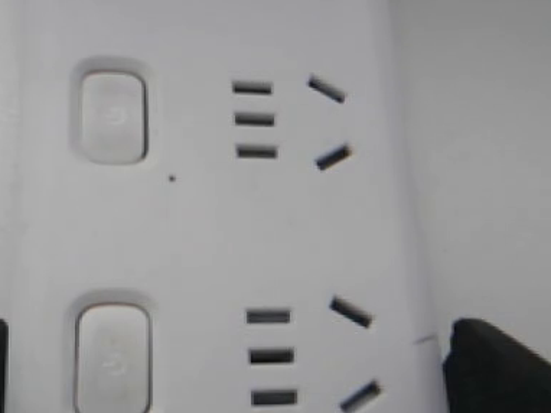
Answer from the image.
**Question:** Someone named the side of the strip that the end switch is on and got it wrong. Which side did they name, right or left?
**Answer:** right

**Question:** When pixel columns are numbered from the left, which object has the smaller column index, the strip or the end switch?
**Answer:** the end switch

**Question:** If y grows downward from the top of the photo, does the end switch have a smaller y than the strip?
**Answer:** no

